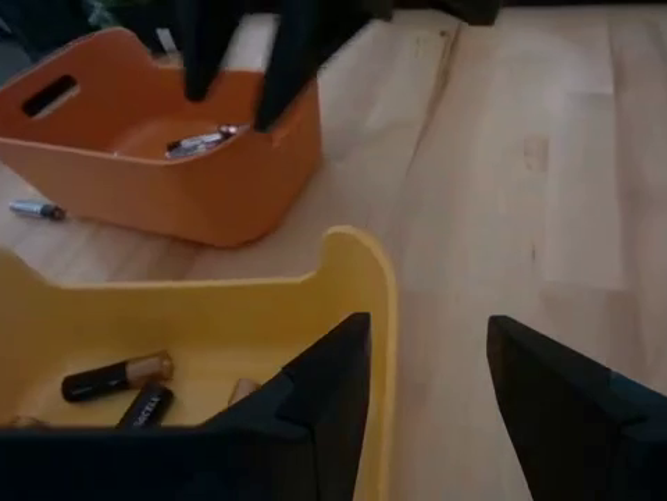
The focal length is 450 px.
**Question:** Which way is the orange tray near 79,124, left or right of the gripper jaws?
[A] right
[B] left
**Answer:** [B] left

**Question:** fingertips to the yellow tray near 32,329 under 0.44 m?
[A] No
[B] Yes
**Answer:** [B] Yes

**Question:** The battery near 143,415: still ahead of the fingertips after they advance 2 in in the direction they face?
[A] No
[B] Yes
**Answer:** [B] Yes

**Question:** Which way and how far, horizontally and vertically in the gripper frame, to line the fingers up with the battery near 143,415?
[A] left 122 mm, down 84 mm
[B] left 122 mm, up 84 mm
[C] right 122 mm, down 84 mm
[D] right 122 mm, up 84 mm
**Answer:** [A] left 122 mm, down 84 mm

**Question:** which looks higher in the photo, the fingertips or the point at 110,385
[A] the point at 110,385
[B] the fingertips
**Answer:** [B] the fingertips

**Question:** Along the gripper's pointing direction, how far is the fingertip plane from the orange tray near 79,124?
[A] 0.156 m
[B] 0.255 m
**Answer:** [B] 0.255 m

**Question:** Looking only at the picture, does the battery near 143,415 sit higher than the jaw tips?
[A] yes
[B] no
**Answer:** [B] no

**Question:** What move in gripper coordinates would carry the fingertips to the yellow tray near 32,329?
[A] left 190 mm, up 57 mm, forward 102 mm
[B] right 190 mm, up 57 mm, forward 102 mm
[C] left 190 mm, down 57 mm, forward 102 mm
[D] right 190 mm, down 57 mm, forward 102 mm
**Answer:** [C] left 190 mm, down 57 mm, forward 102 mm

